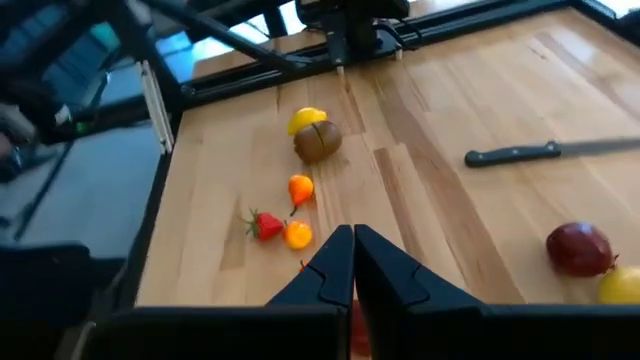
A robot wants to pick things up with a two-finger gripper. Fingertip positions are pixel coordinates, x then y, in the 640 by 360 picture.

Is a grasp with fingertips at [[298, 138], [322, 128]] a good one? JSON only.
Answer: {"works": false, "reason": "too_narrow"}

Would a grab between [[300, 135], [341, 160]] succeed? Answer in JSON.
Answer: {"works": false, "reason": "finger_hits_object"}

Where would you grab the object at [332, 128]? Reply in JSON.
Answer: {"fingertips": [[289, 149], [343, 129]]}

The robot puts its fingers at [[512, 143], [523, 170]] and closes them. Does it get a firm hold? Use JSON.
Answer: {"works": true}

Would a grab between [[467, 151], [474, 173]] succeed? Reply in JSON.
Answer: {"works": false, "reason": "off_balance"}

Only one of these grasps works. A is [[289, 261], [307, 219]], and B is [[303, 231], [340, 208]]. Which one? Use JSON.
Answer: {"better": "A", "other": "finger_hits_object"}

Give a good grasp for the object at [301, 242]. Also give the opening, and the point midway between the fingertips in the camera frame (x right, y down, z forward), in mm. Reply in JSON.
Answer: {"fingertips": [[280, 251], [320, 228]], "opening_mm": 53, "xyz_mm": [-30, 69, 376]}

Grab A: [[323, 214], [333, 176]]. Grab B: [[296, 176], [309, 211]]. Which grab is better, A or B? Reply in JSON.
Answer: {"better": "B", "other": "misses"}

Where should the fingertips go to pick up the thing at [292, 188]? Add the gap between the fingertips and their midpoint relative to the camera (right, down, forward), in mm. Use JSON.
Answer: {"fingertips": [[284, 203], [321, 186]], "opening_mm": 52, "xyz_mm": [-30, 18, 417]}

